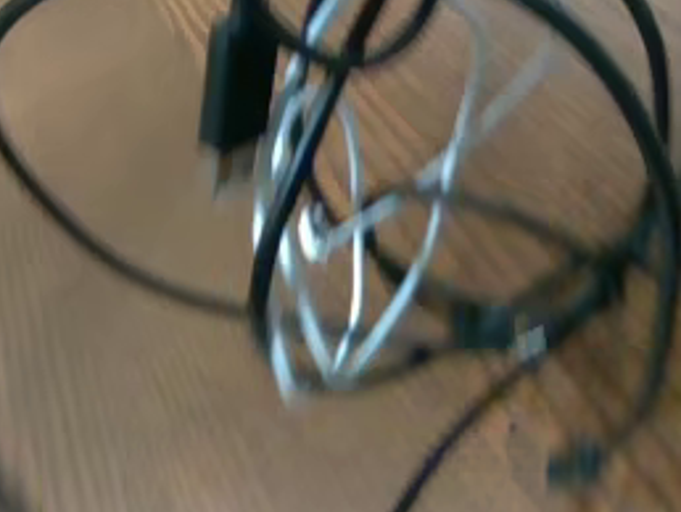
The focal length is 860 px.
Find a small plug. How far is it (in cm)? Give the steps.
Location: (241, 54)
Opposite edges: (204, 99), (267, 105)
Span in the image = √((267 − 204)² + (105 − 99)²) = 63 px
Real span ≈ 1.1 cm
Depth = focal length × real span ÷ span in the image = 860 × 1.1 ÷ 63 = 15.0 cm
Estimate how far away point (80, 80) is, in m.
0.57
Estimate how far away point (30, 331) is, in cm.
40.8
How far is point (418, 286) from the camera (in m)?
0.36
